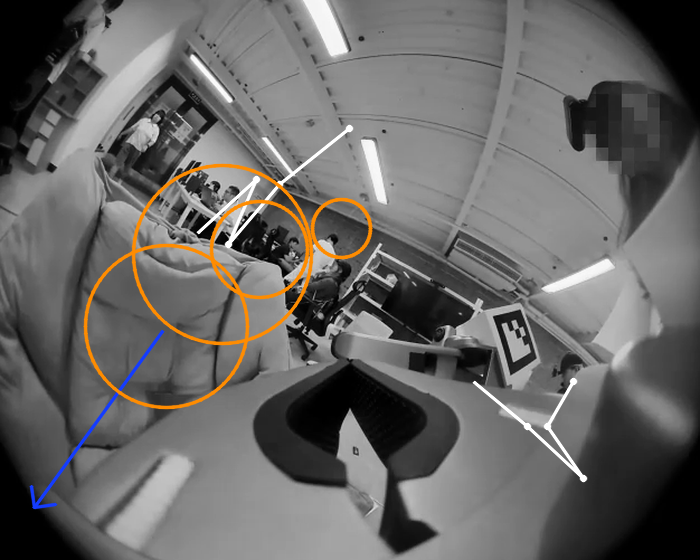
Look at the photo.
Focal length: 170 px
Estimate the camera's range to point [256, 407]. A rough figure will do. ~5cm
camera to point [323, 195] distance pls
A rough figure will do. ~476cm
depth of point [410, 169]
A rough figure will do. ~223cm
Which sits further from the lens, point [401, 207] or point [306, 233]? Point [306, 233]
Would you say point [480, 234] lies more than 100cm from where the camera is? Yes
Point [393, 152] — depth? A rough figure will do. ~213cm
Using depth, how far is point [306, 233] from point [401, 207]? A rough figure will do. ~267cm
